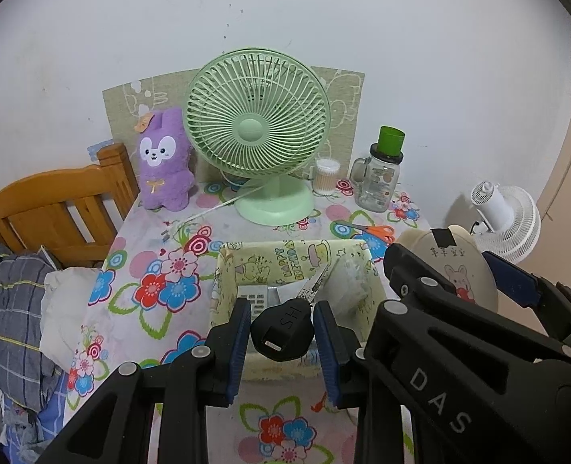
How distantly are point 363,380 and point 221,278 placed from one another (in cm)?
24.3

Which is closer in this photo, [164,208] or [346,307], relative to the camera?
[346,307]

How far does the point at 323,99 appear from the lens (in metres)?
0.300

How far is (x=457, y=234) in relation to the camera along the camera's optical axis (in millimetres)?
131

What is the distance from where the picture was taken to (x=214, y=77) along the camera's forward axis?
0.269 m

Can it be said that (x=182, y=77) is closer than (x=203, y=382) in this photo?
No

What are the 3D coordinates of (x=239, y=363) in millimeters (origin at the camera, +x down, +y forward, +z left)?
(47, 78, 16)

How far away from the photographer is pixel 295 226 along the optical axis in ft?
1.604

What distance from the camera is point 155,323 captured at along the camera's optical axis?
32.0 centimetres

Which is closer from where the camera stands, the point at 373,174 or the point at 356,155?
the point at 373,174

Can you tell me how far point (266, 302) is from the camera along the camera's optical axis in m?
0.330

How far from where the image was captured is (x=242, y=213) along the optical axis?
0.504 m

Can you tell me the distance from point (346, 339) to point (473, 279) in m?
0.096

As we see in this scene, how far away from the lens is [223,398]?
59mm

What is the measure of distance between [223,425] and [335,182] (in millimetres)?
518

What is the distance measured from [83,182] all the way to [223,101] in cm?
51.0

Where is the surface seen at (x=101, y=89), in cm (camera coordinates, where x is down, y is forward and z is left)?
(-33.7, 37.9, 42.2)

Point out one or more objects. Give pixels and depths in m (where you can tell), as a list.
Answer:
- floral tablecloth [165, 278]: 0.383 m
- clear plastic bag [351, 278]
- storage box [277, 261]: 0.334 m
- key [283, 332]: 0.110 m
